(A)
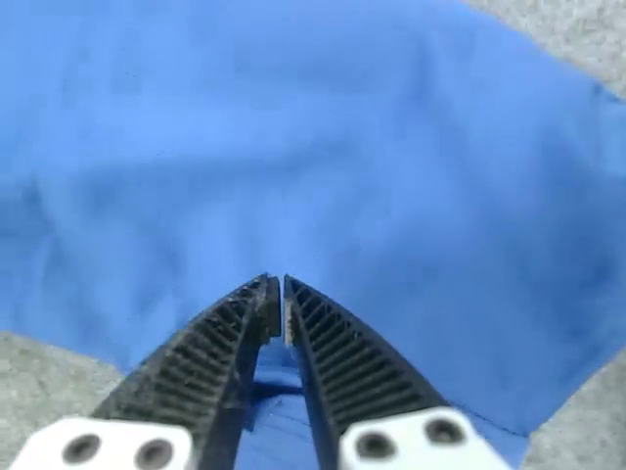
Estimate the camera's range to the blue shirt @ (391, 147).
That's 5.8 in.
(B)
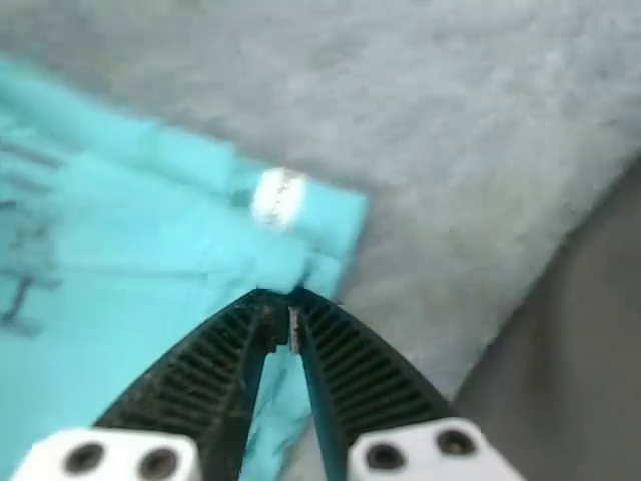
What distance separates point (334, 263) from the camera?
5.1 in, roughly.
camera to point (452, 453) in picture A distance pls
About 2.8 in.
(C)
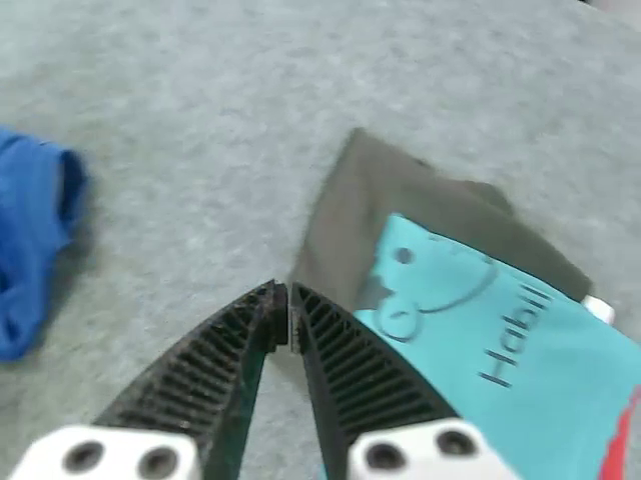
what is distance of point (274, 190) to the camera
That's 11.6 in.
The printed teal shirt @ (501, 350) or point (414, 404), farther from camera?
The printed teal shirt @ (501, 350) is more distant.
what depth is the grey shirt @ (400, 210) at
Estimated at 11.2 in.
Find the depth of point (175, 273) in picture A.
The camera is 6.2 in from point (175, 273) in picture A.
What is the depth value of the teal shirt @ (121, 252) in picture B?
5.0 in.
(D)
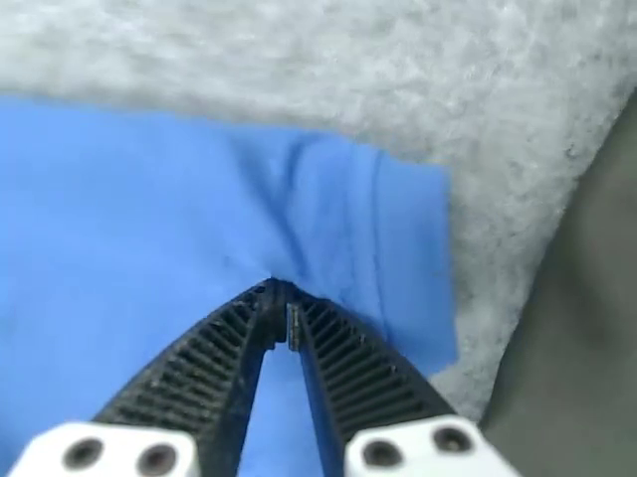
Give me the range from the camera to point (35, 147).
It's roughly 4.7 in from the lens.
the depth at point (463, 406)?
Estimated at 6.1 in.
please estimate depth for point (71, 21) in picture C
Around 11.1 in.
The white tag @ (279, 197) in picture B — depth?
The camera is 4.8 in from the white tag @ (279, 197) in picture B.
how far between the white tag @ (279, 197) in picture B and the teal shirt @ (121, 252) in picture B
~1.8 in
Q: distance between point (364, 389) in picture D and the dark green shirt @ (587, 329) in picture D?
roughly 2.9 in
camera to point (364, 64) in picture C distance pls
Somewhere near 12.3 in.
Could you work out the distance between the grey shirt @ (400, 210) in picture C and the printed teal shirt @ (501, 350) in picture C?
Around 3.9 in, point to point.
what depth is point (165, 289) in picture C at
11.0 in.
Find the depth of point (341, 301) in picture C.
Depth: 10.7 in.
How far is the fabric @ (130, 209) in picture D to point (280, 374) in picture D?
Just about 2.6 in.
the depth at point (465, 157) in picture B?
About 5.0 in from the camera.
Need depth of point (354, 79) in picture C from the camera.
Roughly 12.2 in from the viewpoint.
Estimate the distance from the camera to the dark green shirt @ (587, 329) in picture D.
It's about 4.9 in away.
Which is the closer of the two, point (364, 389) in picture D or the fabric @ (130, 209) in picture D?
Point (364, 389) in picture D is closer to the camera.
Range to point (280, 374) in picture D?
It's 5.5 in away.
